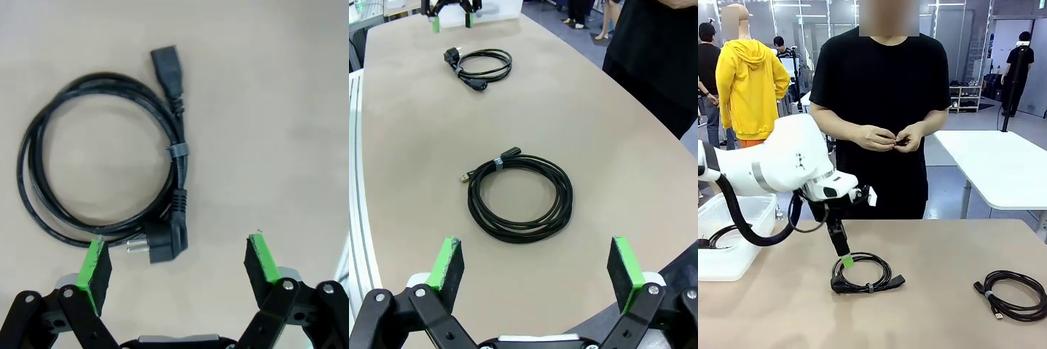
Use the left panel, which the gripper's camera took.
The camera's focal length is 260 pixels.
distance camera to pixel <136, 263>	10 inches.
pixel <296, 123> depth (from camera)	10 inches.
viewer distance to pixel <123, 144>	9 inches.
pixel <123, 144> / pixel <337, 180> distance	10 inches.
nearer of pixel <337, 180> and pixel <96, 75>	Pixel <96, 75>.
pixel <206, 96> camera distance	10 inches.
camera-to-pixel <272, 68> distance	10 inches.
